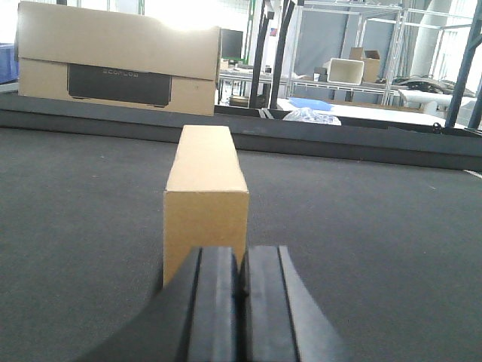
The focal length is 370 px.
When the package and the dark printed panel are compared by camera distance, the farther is the dark printed panel.
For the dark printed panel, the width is 7.6cm.
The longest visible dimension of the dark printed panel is 24.7cm.
